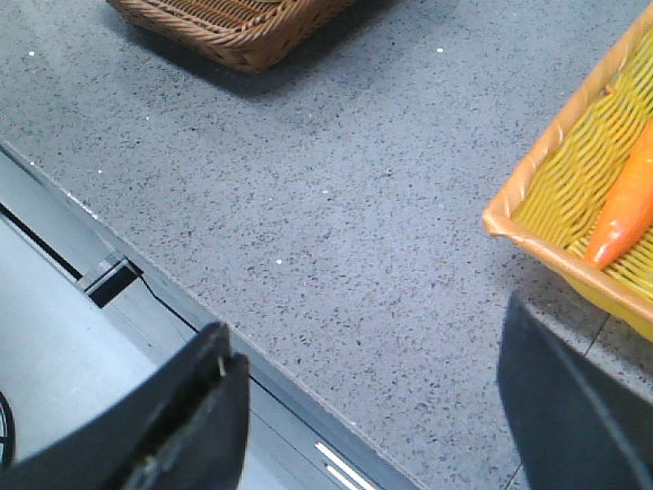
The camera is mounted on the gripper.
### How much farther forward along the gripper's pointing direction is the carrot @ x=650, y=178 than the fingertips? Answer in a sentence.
The fingertips would come level with the carrot @ x=650, y=178 after a forward move of 21.7 centimetres.

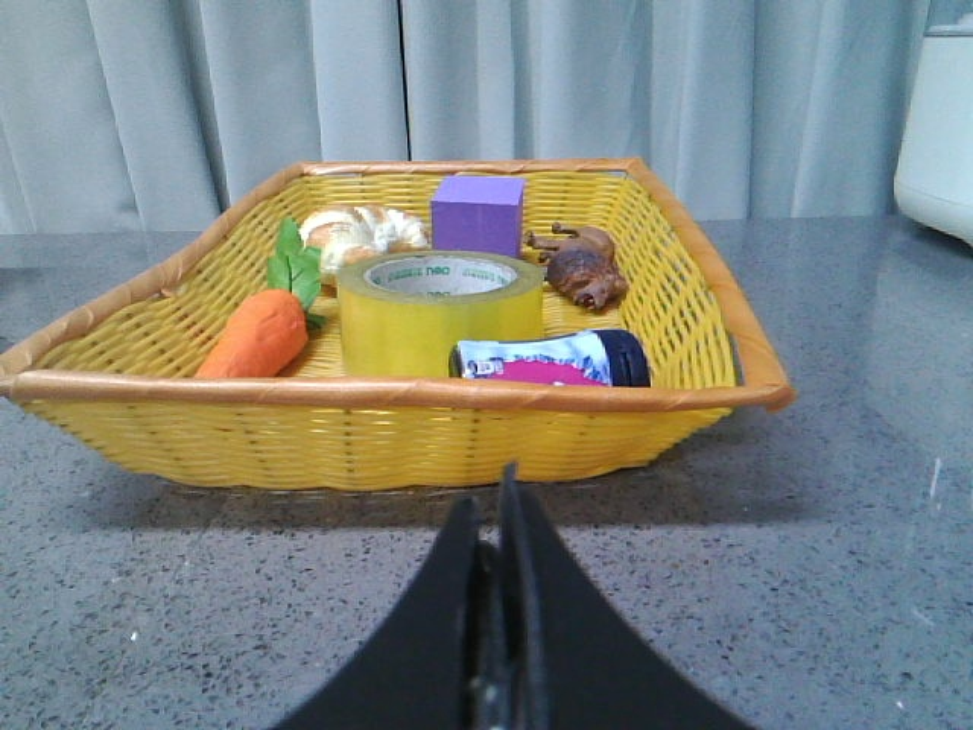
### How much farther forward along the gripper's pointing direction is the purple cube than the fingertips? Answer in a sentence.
The fingertips would come level with the purple cube after a forward move of 40.8 centimetres.

